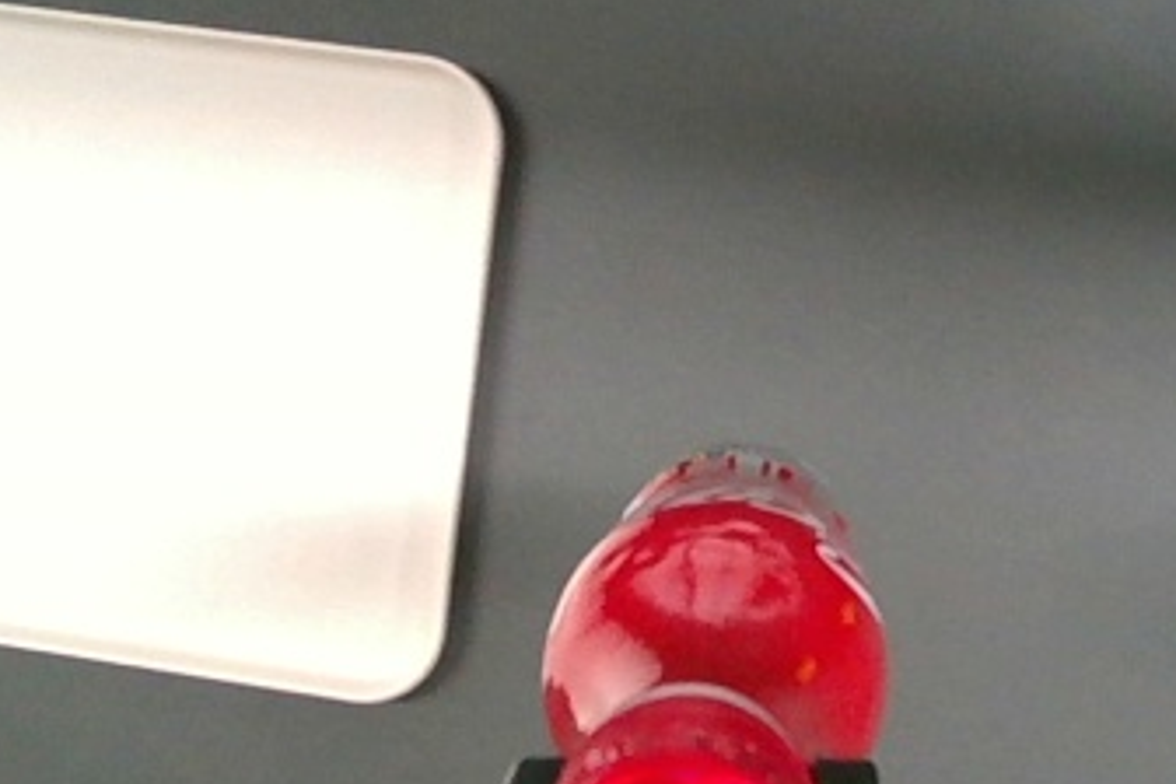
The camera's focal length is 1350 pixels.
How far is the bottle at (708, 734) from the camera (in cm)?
17.6
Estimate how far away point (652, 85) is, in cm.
54.7
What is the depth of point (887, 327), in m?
0.548
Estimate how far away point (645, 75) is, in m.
0.547
